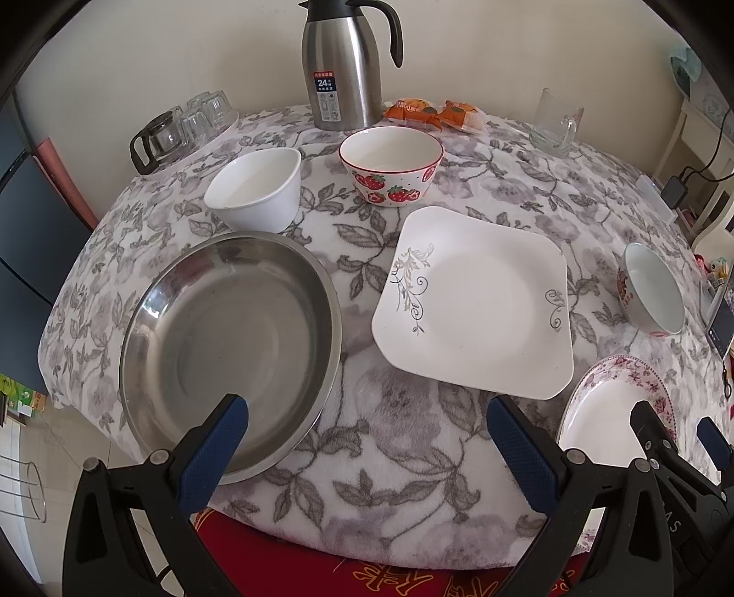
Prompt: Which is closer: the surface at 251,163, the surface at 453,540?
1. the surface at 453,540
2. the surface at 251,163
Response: 1

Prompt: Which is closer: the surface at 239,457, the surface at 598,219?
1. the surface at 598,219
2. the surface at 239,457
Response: 2

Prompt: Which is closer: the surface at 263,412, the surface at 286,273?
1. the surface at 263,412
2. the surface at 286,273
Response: 1

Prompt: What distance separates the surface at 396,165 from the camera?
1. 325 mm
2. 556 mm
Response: 1

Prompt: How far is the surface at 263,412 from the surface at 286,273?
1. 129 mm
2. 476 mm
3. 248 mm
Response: 1

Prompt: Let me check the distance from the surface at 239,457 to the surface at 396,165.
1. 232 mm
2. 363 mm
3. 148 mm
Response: 2

